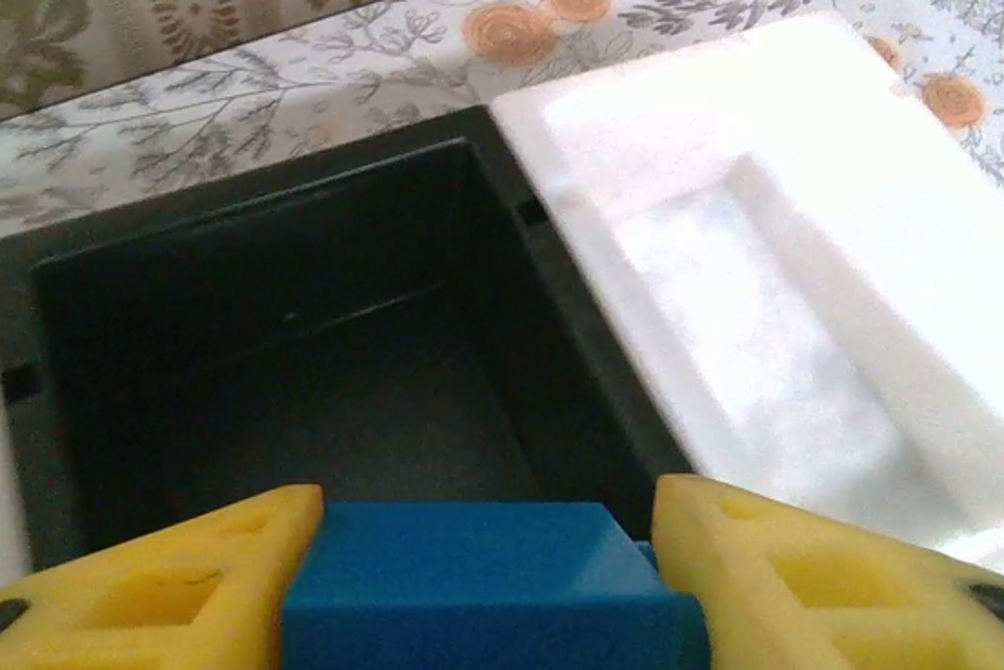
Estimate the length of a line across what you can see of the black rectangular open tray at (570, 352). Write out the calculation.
Actual span ≈ 11.9 cm
Edges: (10, 419), (599, 316)
Span in pixels = √((599 - 10)² + (419 - 316)²) = 598 px
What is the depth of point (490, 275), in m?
0.194
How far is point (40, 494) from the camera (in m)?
0.126
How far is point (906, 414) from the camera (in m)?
0.232
